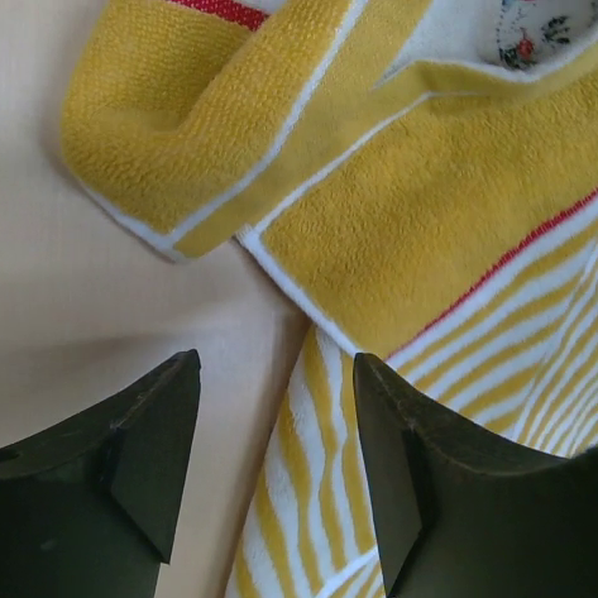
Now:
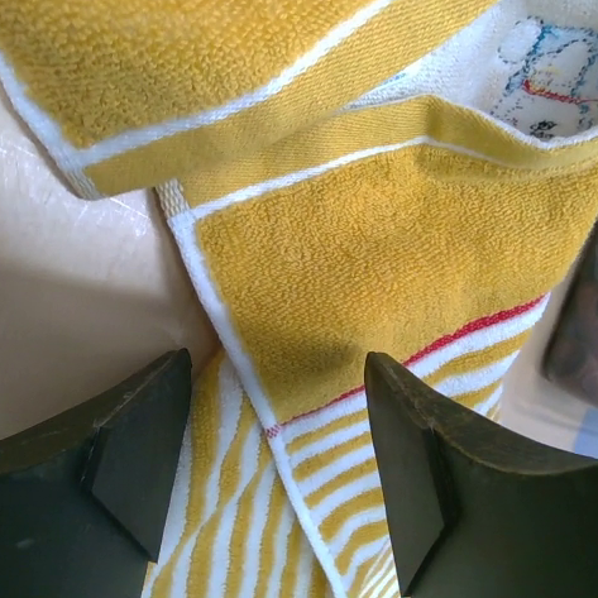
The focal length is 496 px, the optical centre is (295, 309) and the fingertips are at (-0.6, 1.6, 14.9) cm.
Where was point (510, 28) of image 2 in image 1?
out of view
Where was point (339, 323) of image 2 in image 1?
[399, 275]
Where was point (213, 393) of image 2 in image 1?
[315, 354]
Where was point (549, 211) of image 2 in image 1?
[585, 103]
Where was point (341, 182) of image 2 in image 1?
[367, 158]
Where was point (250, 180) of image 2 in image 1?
[291, 187]
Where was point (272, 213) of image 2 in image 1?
[318, 205]
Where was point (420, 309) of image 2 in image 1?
[473, 238]
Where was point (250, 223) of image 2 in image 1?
[303, 219]
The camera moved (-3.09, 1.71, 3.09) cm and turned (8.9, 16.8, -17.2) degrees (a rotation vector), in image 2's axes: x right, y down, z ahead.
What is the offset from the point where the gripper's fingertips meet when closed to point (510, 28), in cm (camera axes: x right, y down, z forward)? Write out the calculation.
Same point in image 1: out of view, so can't triangulate
Estimated depth: about 14.9 cm
Right of the camera: about 6.5 cm
Down from the camera: about -8.6 cm
Offset = (right, down, depth) - fingertips = (6.5, -8.6, 14.9) - (-0.6, 1.6, 14.9) = (7.1, -10.2, 0.0) cm
Would closing now pinch that exact spot? no
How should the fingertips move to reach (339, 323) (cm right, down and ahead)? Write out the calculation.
Same point in image 1: (399, 275)
Lens distortion: small
Without the rotation = (399, 275) rotated by (-8.9, -16.8, 17.2) degrees = (248, 362)
Shift in x = 248 - 339 = -91 px
Pixels from centre = 248 - 295 = -47 px
Depth = (focal length * move right - pixels from centre * move ahead) / shift = (496 * (-3.09) - (-47) * 3.09) / (-91) = (-1532.64 - (-145.23)) / (-91) = -1387.41 / (-91) = 15.2 cm
Right of the camera = (x - centre x) * depth / focal length = (339 - 295) * 15.2 / 496 = 1.3 cm
Down from the camera = (y - centre y) * depth / focal length = (323 - 309) * 15.2 / 496 = 0.4 cm
Offset = (right, down, depth) - fingertips = (1.3, 0.4, 15.2) - (-0.6, 1.6, 14.9) = (1.9, -1.2, 0.3) cm
Would closing now pinch that exact spot? maybe
